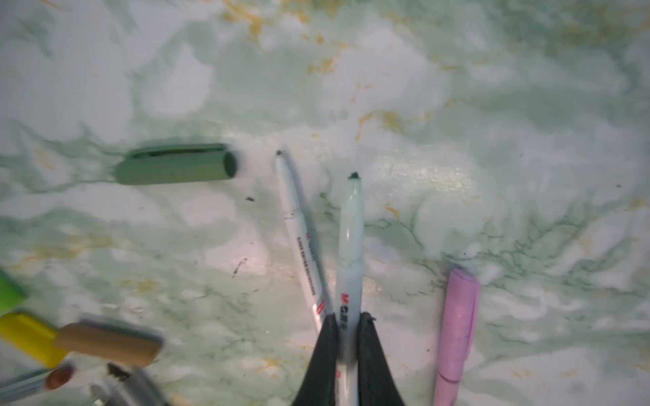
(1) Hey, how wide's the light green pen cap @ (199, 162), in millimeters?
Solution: 17mm.
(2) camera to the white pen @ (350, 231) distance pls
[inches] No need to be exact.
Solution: 3in.
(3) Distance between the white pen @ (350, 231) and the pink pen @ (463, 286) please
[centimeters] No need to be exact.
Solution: 7cm.
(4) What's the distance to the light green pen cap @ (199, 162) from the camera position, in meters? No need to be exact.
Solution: 0.11m.
